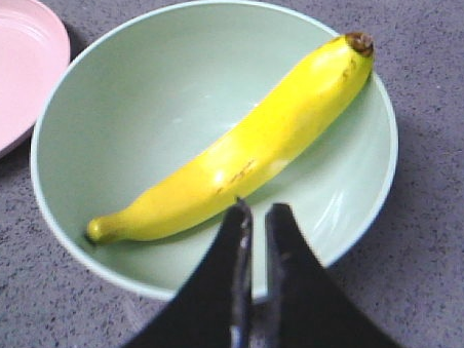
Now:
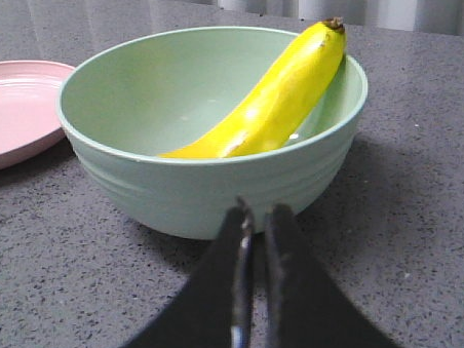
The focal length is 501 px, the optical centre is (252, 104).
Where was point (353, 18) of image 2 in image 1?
out of view
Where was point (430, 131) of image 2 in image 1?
[453, 97]
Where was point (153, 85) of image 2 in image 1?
[142, 72]
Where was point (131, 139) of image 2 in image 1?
[124, 142]
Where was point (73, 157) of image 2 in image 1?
hidden
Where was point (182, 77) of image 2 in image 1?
[175, 57]
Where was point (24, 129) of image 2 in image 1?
[0, 94]
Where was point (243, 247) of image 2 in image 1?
on the gripper
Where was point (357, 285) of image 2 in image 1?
hidden
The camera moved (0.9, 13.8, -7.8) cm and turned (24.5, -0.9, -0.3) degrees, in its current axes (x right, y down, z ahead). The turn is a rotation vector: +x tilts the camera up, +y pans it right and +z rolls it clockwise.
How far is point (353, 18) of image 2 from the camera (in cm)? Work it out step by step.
Same point in image 1: out of view, so can't triangulate
Depth by eye ≈ 72.2 cm
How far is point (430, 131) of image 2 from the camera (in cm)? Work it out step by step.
Same point in image 1: (453, 97)
Lens distortion: small
Without the rotation = (453, 97) rotated by (-24.5, 0.9, 0.3) degrees = (481, 326)
Shift in y = 326 - 131 = 195 px
Pixels from centre = 326 - 104 = 222 px
Depth = (focal length × move down - pixels from centre × move ahead) / shift = (501 × 13.8 - 222 × (-7.8)) / 195 = (6913.8 - (-1731.6)) / 195 = 8645.4 / 195 = 44.3 cm
